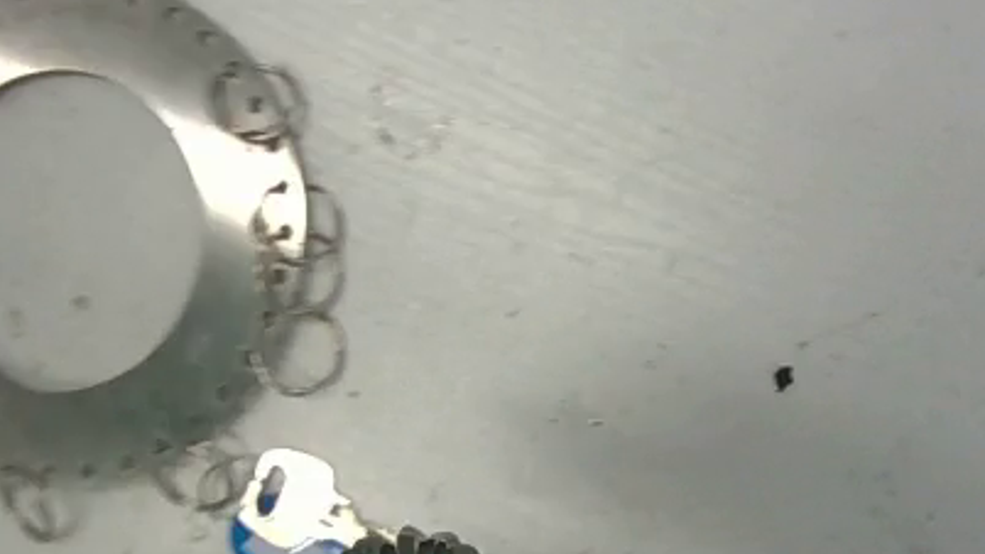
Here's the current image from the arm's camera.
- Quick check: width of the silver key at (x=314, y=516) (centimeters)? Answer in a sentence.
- The real width of the silver key at (x=314, y=516) is roughly 2.4 cm.
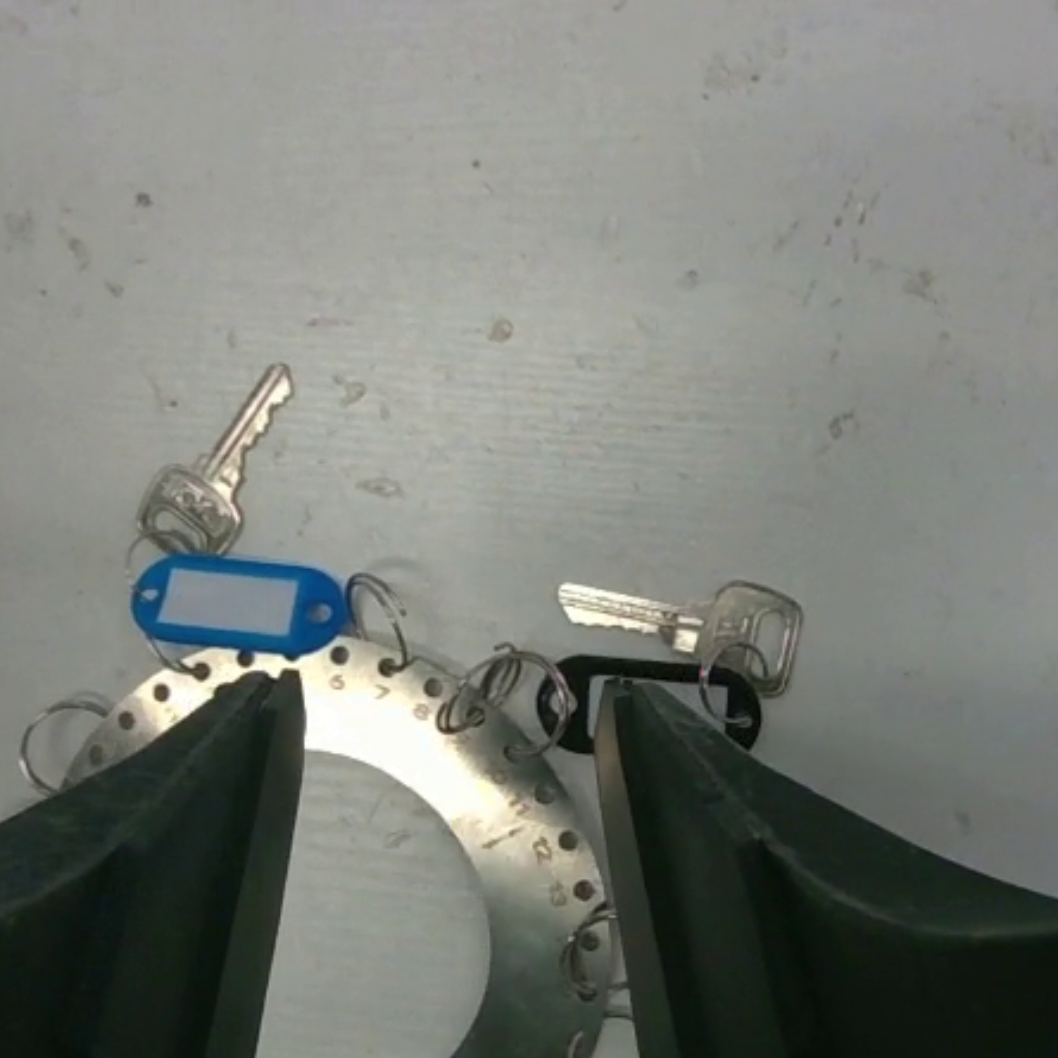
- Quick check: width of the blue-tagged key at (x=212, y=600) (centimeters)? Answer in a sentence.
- The real width of the blue-tagged key at (x=212, y=600) is roughly 2.1 cm.
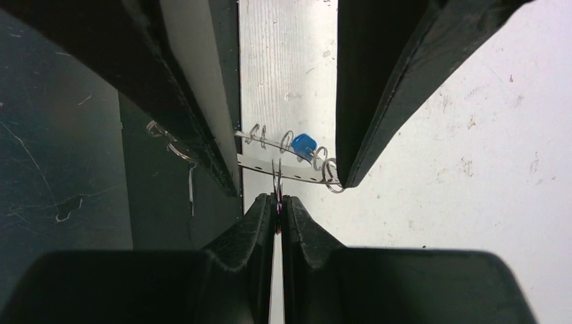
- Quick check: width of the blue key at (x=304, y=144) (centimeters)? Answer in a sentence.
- The real width of the blue key at (x=304, y=144) is roughly 2.7 cm.
